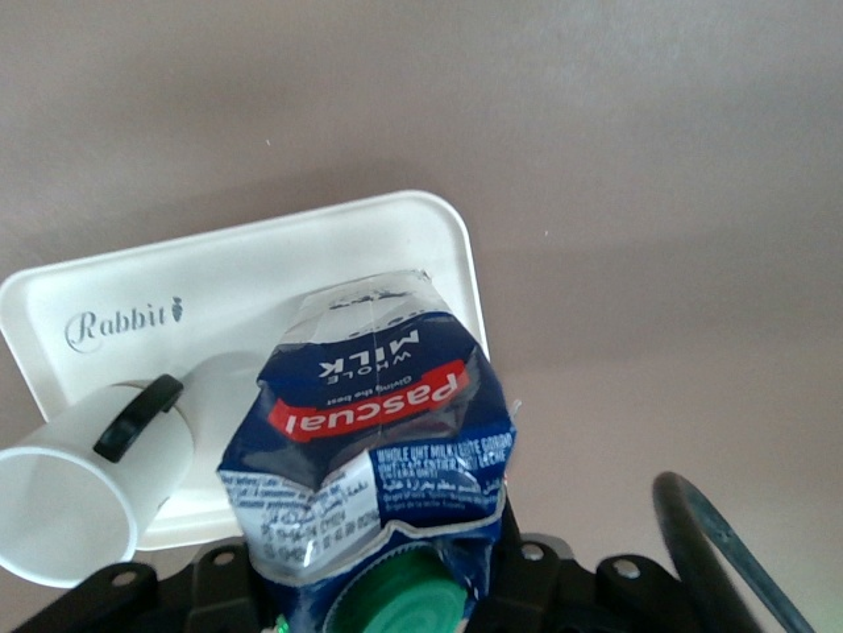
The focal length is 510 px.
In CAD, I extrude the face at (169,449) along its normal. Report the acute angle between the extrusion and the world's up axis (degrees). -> 87
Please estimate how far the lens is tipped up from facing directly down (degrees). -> 19
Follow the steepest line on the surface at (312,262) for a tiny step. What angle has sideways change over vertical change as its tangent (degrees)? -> 89
